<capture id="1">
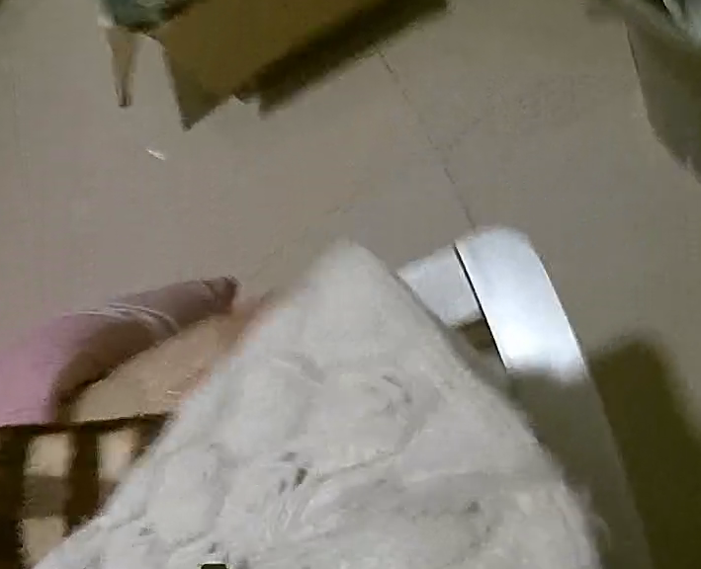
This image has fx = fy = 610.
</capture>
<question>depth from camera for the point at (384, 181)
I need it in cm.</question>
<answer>62.0</answer>
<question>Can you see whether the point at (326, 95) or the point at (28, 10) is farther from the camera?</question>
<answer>point at (28, 10)</answer>
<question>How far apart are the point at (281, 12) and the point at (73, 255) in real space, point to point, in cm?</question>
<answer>44.7</answer>
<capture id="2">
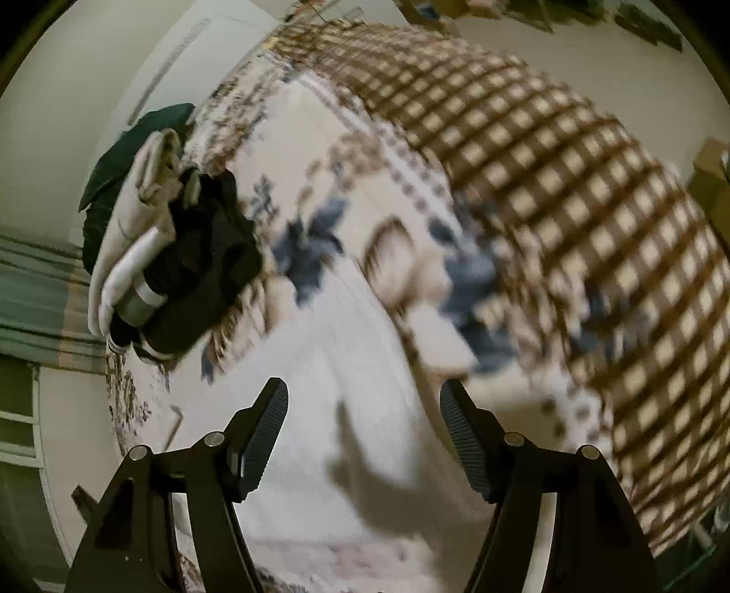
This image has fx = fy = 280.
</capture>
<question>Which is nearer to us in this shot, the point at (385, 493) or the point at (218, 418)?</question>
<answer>point at (385, 493)</answer>
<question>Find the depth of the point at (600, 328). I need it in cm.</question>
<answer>13.7</answer>
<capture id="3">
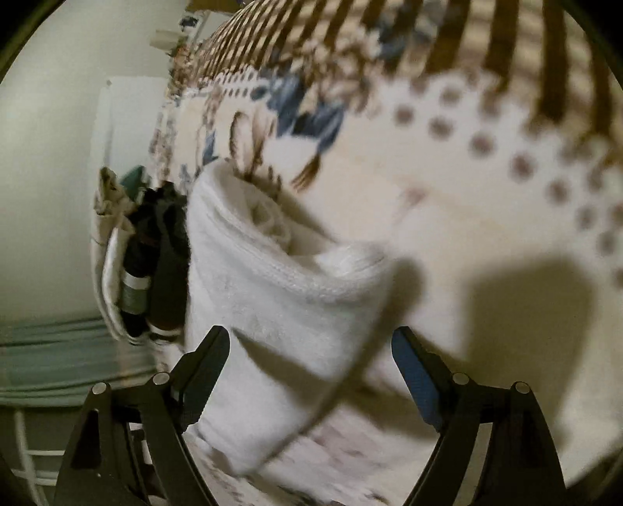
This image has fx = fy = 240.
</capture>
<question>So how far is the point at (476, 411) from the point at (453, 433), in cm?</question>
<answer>1.3</answer>
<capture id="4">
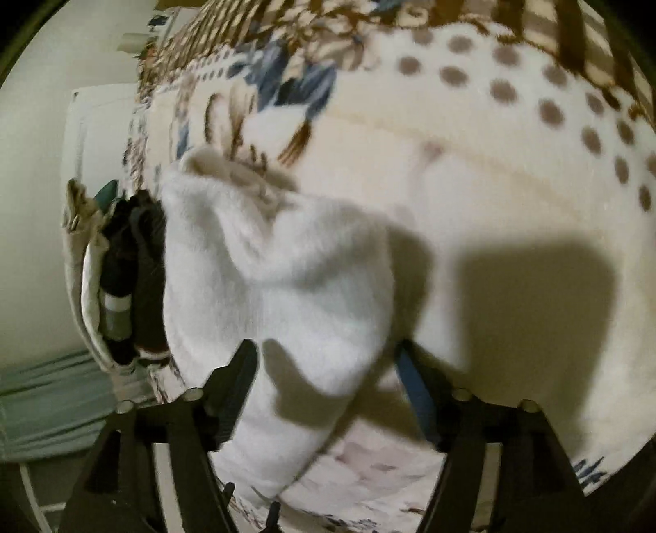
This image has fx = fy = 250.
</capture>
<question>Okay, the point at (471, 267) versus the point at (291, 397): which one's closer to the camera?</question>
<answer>point at (471, 267)</answer>
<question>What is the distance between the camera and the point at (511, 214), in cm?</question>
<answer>7.3</answer>
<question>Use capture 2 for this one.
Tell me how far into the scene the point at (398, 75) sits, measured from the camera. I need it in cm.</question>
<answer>25.2</answer>
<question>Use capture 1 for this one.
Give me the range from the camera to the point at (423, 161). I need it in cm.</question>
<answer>60.7</answer>
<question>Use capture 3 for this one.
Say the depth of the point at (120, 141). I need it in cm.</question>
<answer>96.3</answer>
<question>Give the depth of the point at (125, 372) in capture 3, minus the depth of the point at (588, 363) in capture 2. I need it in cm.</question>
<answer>106.7</answer>
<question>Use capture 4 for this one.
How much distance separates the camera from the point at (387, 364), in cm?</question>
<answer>11.5</answer>
